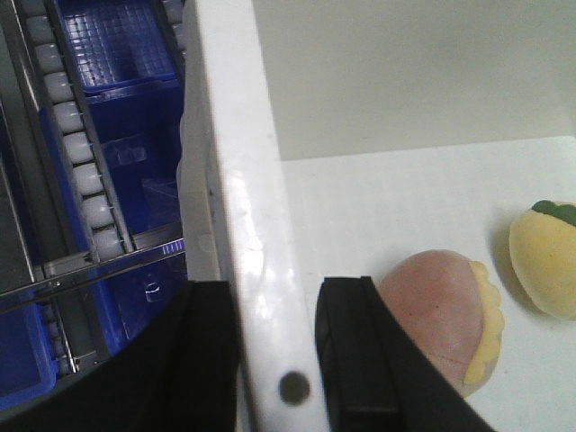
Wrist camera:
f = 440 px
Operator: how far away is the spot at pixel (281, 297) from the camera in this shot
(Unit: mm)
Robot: 91 millimetres.
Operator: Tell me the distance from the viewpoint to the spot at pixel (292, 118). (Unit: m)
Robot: 0.294 metres.
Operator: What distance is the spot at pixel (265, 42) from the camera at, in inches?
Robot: 8.5 inches.
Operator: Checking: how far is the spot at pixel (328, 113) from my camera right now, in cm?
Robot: 29.9 centimetres.
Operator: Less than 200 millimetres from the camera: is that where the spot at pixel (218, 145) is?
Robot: Yes.
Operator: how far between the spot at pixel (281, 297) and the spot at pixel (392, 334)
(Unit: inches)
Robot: 0.9 inches.
